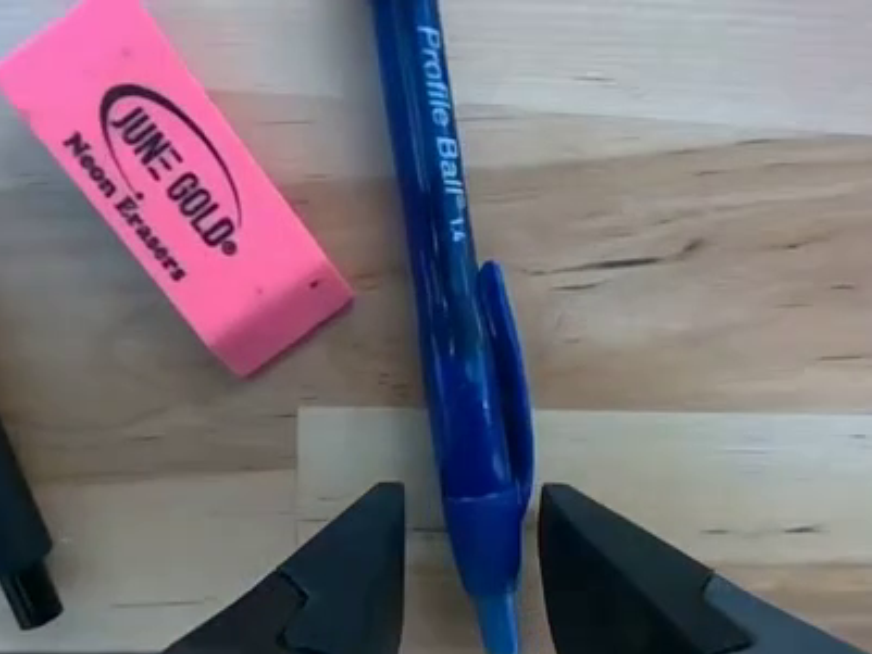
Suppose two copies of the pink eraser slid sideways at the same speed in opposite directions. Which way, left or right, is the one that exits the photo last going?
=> right
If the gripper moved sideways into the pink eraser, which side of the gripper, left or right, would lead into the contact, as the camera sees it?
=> left
